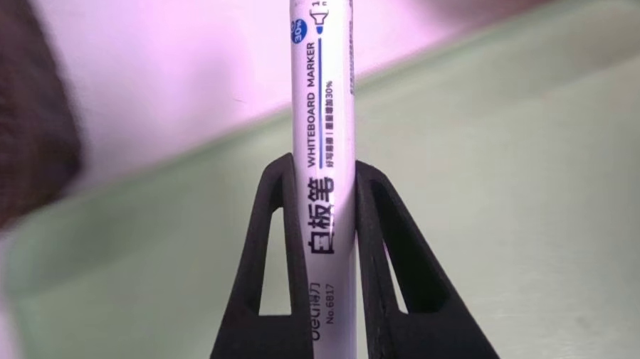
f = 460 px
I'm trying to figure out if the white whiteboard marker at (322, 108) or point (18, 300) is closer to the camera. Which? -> white whiteboard marker at (322, 108)
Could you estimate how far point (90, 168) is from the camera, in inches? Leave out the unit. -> 10.2
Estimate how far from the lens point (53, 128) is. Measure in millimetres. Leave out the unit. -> 181
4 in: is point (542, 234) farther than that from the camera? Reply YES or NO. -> YES
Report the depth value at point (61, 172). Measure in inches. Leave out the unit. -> 8.0
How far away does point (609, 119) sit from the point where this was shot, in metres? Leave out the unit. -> 0.244
